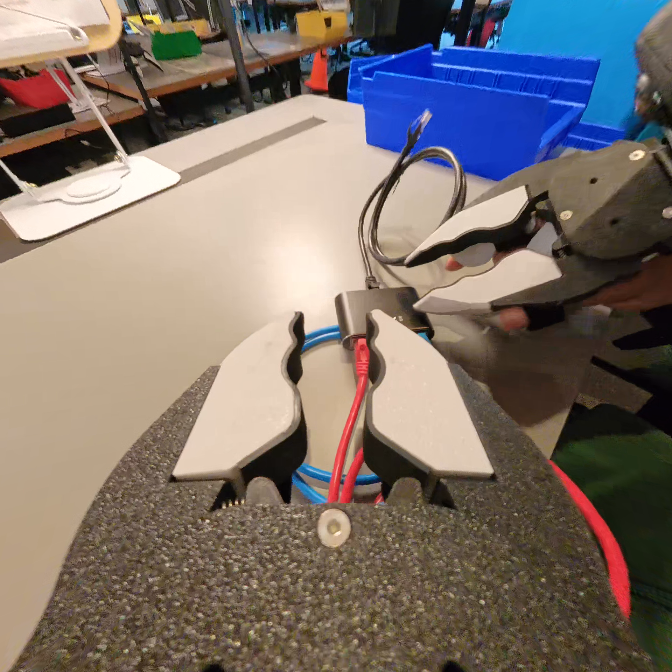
Operator: What's the depth of the blue storage bin at (473, 109) in this frame?
Robot: The distance between the lens and the blue storage bin at (473, 109) is 37.3 cm.
Operator: Now determine: the orange cone at (318, 72) or the wide grey bench at (182, 254), which is farther from the camera?
Robot: Between the orange cone at (318, 72) and the wide grey bench at (182, 254), the more distant from the lens is the orange cone.
Operator: The blue storage bin at (473, 109) is how far from the surface at (658, 119)?
Robot: distance from the surface at (658, 119) to the blue storage bin at (473, 109) is roughly 34.3 cm
Operator: Depth to the surface at (648, 195), please.
Robot: The depth of the surface at (648, 195) is 15.0 cm.
Operator: Tell me how far into the scene the surface at (466, 447) sits, measured from the camera.
Robot: Looking through the camera, the surface at (466, 447) is about 6.7 cm away.
